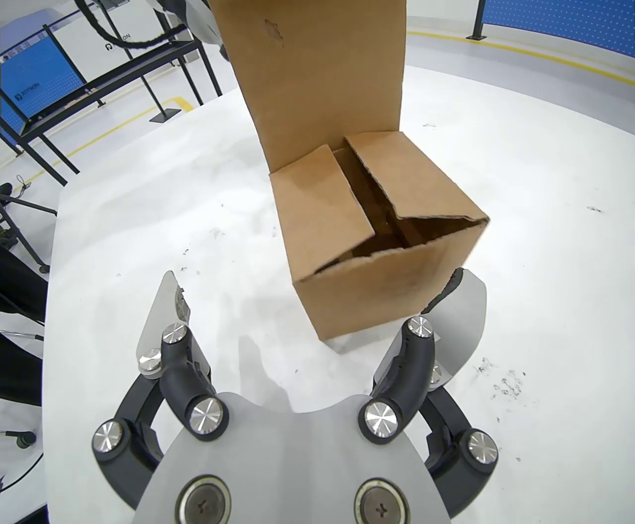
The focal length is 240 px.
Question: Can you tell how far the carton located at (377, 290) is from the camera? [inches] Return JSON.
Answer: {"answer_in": 4.6}

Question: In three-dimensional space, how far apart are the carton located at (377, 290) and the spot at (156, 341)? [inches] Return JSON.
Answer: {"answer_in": 3.8}

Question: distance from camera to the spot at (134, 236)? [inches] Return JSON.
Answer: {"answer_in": 10.6}

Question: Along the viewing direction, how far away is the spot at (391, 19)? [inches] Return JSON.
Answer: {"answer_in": 4.3}

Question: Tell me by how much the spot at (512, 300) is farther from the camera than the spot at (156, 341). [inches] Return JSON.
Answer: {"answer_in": 2.4}

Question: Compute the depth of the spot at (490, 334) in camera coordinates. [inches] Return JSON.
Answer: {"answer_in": 5.3}

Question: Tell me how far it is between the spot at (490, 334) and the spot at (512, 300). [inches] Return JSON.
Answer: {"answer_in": 1.1}

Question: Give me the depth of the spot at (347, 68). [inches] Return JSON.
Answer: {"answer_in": 4.9}

